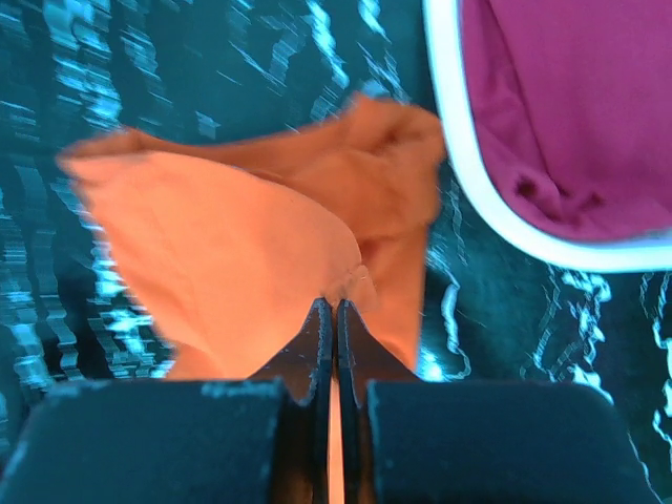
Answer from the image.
Which lies at a shorter distance from the camera: the spot at pixel <440, 305> or the white basket at pixel <494, 221>?
the white basket at pixel <494, 221>

the pinched orange cloth at pixel <231, 242> further than 10 centimeters from cam
Write 1 for yes and 0 for no.
1

Is it the spot at pixel <260, 40> or the crimson t-shirt at pixel <578, 105> that's farther from the camera?
the spot at pixel <260, 40>

Find the real distance, not the image one, between the spot at pixel <68, 450> and the spot at pixel <440, 305>. No need to be exact.
about 28 centimeters

For this image, determine the depth of the spot at pixel <68, 450>. No need to be exact.
about 3 centimeters

the depth at the spot at pixel <549, 294>? No need to be exact.
about 28 centimeters

ok so the spot at pixel <165, 286> and the spot at pixel <286, 216>, which one is further away from the camera in this shot
the spot at pixel <165, 286>

For this image, determine the depth of the spot at pixel <563, 185>. No need to be exact.
about 24 centimeters

